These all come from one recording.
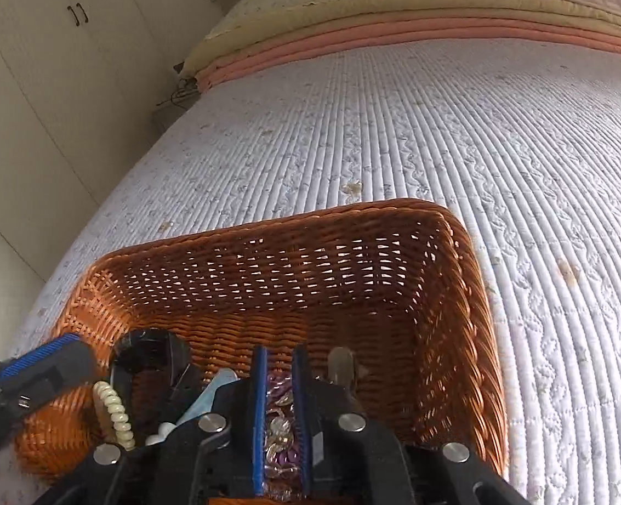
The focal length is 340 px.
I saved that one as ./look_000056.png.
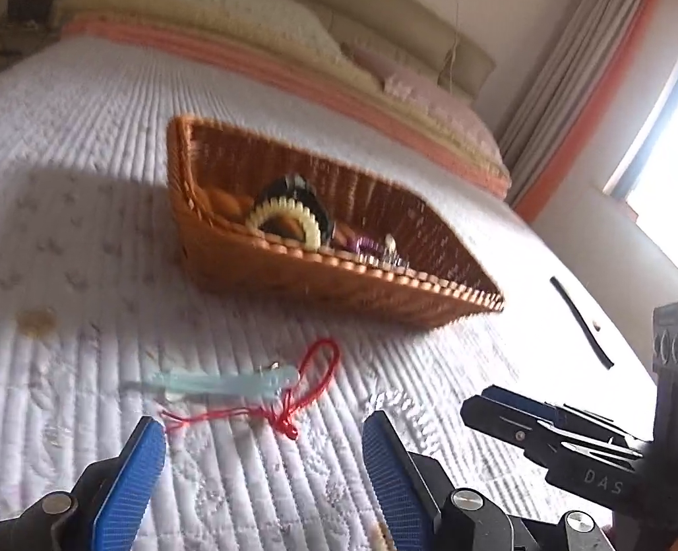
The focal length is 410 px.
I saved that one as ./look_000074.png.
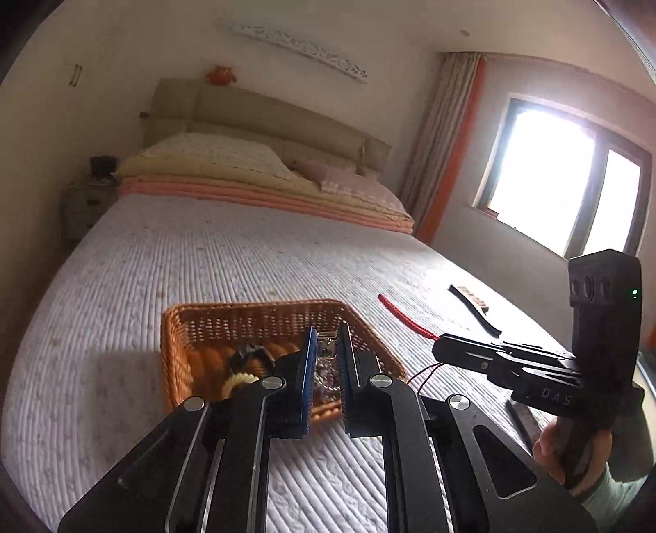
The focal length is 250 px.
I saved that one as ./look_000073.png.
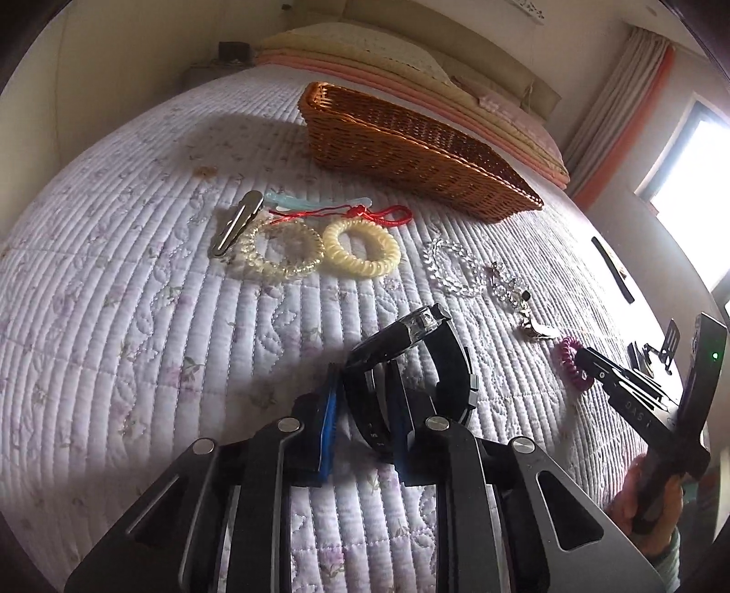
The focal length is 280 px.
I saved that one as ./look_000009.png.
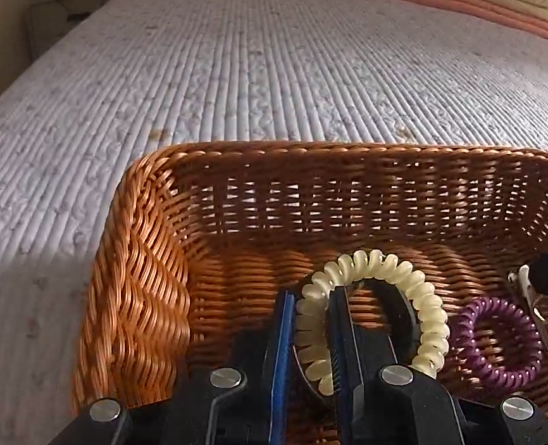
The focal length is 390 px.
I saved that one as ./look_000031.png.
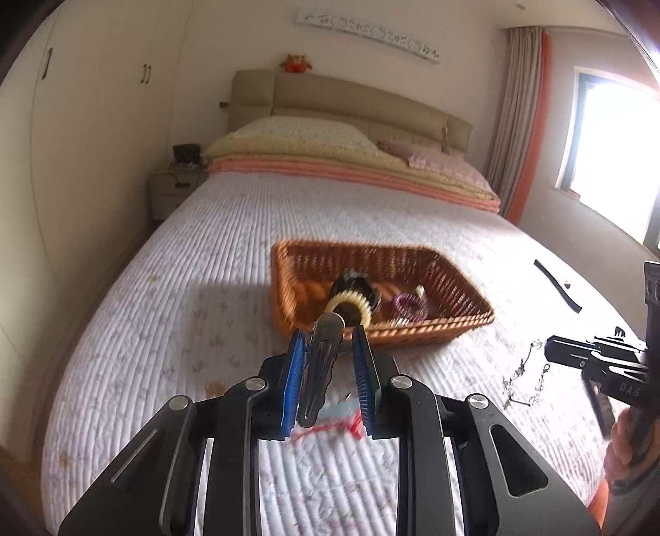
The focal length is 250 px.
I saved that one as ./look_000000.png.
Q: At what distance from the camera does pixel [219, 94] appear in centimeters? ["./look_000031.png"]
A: From the lens, pixel [219, 94] is about 37.5 centimeters away.
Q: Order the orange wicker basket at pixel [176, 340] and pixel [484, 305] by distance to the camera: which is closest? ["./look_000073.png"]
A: From the camera's viewpoint, the closer of the orange wicker basket at pixel [176, 340] and pixel [484, 305] is the orange wicker basket at pixel [176, 340].
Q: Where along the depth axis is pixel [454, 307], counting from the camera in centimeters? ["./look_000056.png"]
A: The z-distance from the camera to pixel [454, 307] is 14.0 centimeters.
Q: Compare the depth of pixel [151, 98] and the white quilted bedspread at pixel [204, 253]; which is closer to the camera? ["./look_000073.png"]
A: Of pixel [151, 98] and the white quilted bedspread at pixel [204, 253], the one in front from the camera's view is the white quilted bedspread at pixel [204, 253].
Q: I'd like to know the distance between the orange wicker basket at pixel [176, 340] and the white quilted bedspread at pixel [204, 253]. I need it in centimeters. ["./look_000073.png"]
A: Between the orange wicker basket at pixel [176, 340] and the white quilted bedspread at pixel [204, 253], the distance is 34.0 centimeters.
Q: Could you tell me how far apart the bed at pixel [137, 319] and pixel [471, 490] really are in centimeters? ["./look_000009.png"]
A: The real-world distance between the bed at pixel [137, 319] and pixel [471, 490] is approximately 14.8 centimeters.
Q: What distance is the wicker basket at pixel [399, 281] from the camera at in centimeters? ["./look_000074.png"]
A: The camera is separated from the wicker basket at pixel [399, 281] by 25.9 centimeters.
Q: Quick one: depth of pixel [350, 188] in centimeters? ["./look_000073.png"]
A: Pixel [350, 188] sits 136.0 centimeters from the camera.
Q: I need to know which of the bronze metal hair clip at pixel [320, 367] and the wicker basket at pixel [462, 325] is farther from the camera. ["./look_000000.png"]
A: Of the bronze metal hair clip at pixel [320, 367] and the wicker basket at pixel [462, 325], the one with the larger depth is the wicker basket.
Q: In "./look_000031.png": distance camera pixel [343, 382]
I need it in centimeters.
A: Pixel [343, 382] has a depth from the camera of 7.9 centimeters.
